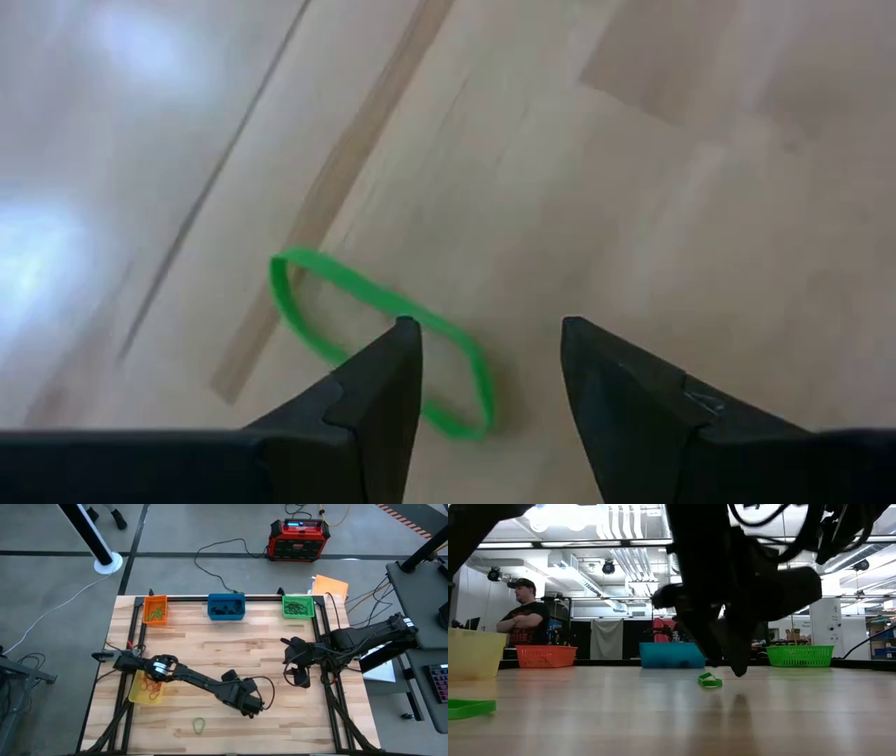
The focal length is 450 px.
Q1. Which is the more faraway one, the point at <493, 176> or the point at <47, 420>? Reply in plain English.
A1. The point at <47, 420> is deeper.

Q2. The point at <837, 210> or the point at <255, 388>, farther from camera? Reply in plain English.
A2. The point at <255, 388>, it's more distant.

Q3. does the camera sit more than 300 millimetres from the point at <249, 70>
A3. no

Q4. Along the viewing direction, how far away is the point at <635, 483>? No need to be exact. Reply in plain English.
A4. Maybe 72 millimetres.

